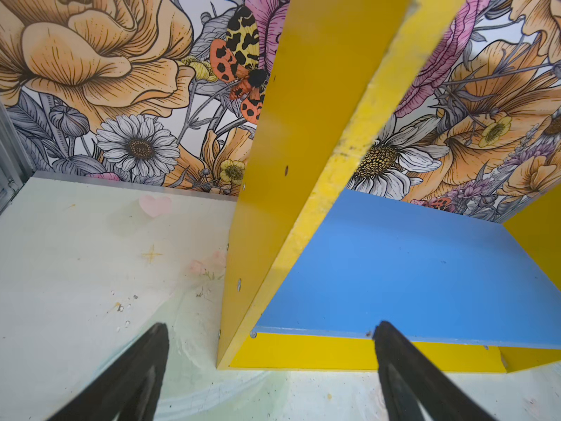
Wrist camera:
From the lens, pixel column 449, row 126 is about 18.4 in away.
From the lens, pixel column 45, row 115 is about 13.4 in away.
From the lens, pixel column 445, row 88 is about 16.2 in away.
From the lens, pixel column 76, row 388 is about 9.5 in away.
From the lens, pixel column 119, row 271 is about 12.7 in away.
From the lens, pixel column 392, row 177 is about 21.6 in away.
